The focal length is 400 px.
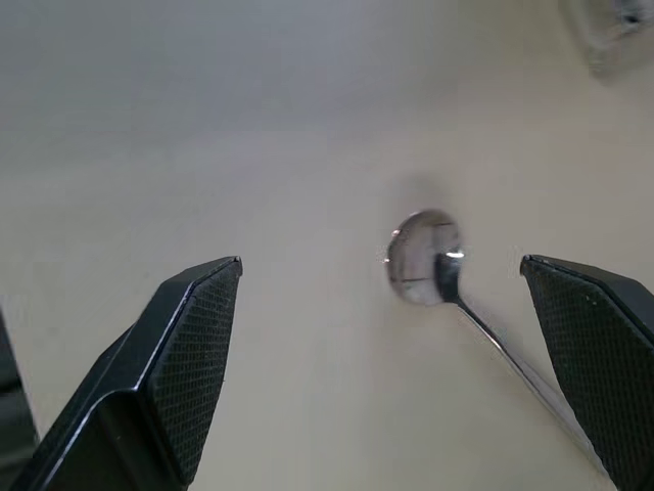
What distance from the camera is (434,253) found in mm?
201

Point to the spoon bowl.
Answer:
[423,258]

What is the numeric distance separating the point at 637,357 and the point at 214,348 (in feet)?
0.24

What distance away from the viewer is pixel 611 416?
69 mm

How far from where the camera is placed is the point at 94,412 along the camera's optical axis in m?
0.05

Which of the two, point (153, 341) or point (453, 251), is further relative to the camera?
point (453, 251)

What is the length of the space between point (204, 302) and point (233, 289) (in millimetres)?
20

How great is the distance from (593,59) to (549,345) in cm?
22.3

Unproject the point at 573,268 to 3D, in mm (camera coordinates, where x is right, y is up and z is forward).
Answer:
(53, -5, 84)

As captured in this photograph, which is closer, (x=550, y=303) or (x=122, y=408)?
(x=122, y=408)

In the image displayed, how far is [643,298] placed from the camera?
0.07 metres

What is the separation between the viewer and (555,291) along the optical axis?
0.288 feet

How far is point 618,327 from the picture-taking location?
0.222 feet

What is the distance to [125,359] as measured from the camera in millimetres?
61

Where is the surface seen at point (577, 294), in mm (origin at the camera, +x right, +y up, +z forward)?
(51, -10, 79)

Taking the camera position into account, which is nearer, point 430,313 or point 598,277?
point 598,277

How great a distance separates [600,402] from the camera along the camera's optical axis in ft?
0.24
